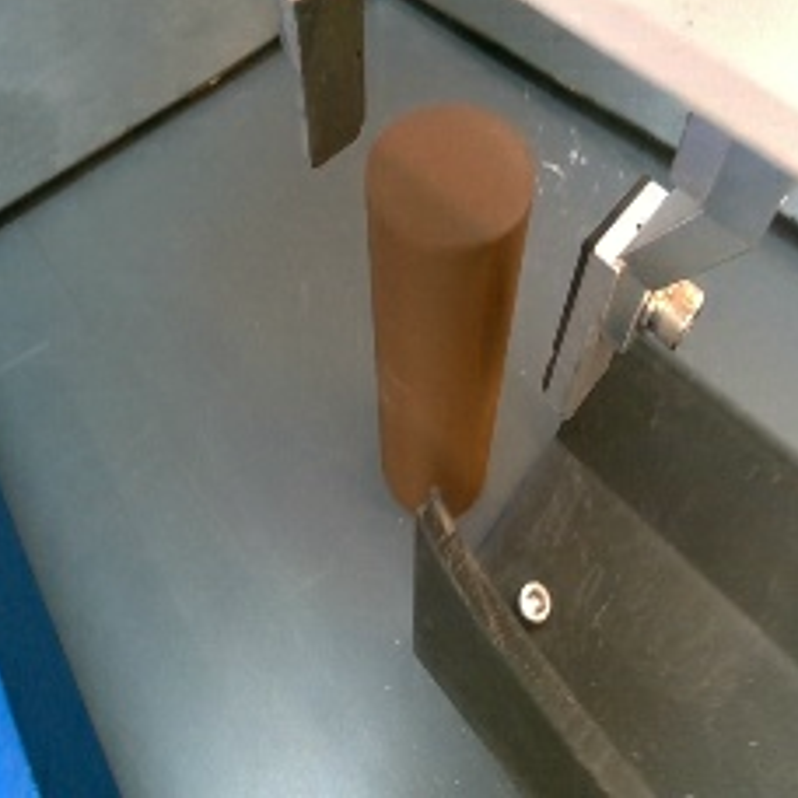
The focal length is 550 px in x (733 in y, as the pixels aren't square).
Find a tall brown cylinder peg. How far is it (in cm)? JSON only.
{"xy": [449, 187], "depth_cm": 12.5}
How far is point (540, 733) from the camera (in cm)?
11.9
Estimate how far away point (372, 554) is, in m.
0.189
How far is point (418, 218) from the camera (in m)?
0.121
